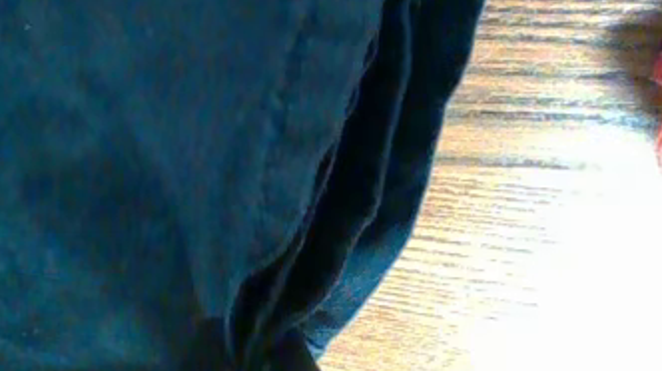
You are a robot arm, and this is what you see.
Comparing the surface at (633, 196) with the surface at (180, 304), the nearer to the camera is the surface at (633, 196).
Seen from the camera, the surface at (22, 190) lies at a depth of 170 mm.
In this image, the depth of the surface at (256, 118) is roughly 144 mm.
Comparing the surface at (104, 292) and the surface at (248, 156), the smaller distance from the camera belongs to the surface at (248, 156).
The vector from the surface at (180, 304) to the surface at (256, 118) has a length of 57 mm.
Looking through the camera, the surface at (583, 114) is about 132 mm away.
